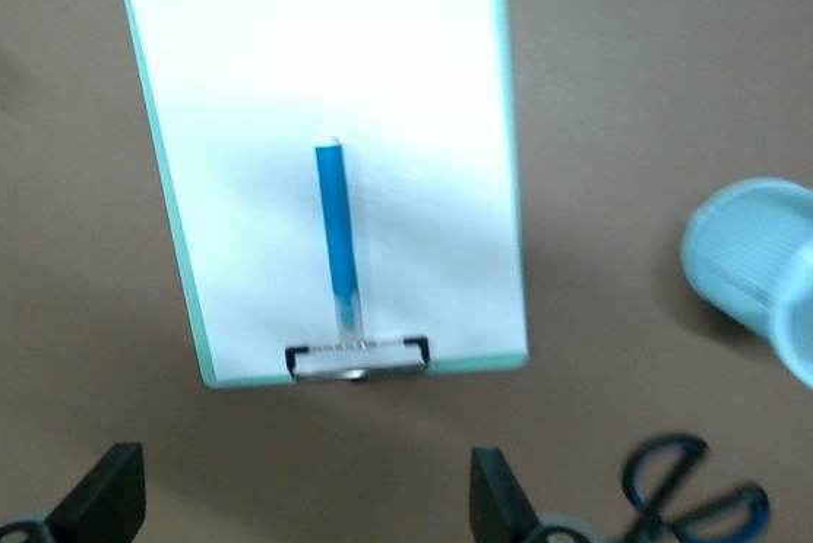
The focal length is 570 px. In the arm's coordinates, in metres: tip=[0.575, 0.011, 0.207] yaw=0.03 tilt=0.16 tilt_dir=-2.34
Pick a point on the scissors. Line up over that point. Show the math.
Scissors: pixel (747, 498)
Spot straight below the gripper: (367, 275)
Error right in the picture ≈ 0.251 m
Error up in the picture ≈ -0.146 m
Picture right, in the arm's axes = (cos(yaw), sin(yaw)) = (cos(0.03), sin(0.03)) = (1.000, 0.030)
Picture up, in the arm's axes = (-sin(yaw), cos(yaw)) = (-0.030, 1.000)
Move = error right × picture right + error up × picture up = 0.251 × (1.000, 0.030) + (-0.146) × (-0.030, 1.000) = (0.255, -0.138) m
New position = tip + move = (0.575, 0.011) + (0.255, -0.138) = (0.830, -0.127) m
Length of the move = √(0.255² + (-0.138)²) = 0.290 m
Already lined up (within 0.02 m)? 0.290 ≥ 0.02, so no
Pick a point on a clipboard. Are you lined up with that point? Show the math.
Clipboard: pixel (296, 25)
Spot straight below the gripper: (367, 275)
Error right in the picture ≈ -0.041 m
Error up in the picture ≈ 0.152 m
Picture right, in the arm's axes = (cos(yaw), sin(yaw)) = (cos(0.03), sin(0.03)) = (1.000, 0.030)
Picture up, in the arm's axes = (-sin(yaw), cos(yaw)) = (-0.030, 1.000)
Move = error right × picture right + error up × picture up = -0.041 × (1.000, 0.030) + 0.152 × (-0.030, 1.000) = (-0.046, 0.151) m
New position = tip + move = (0.575, 0.011) + (-0.046, 0.151) = (0.529, 0.162) m
Length of the move = √((-0.046)² + 0.151²) = 0.158 m
Lined up (within 0.02 m)? 0.158 ≥ 0.02, so no
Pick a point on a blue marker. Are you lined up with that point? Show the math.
Blue marker: pixel (335, 201)
Spot straight below the gripper: (367, 275)
Error right in the picture ≈ -0.019 m
Error up in the picture ≈ 0.050 m
Picture right, in the arm's axes = (cos(yaw), sin(yaw)) = (cos(0.03), sin(0.03)) = (1.000, 0.030)
Picture up, in the arm's axes = (-sin(yaw), cos(yaw)) = (-0.030, 1.000)
Move = error right × picture right + error up × picture up = -0.019 × (1.000, 0.030) + 0.050 × (-0.030, 1.000) = (-0.021, 0.049) m
New position = tip + move = (0.575, 0.011) + (-0.021, 0.049) = (0.554, 0.060) m
Length of the move = √((-0.021)² + 0.049²) = 0.053 m
Lined up (within 0.02 m)? 0.053 ≥ 0.02, so no
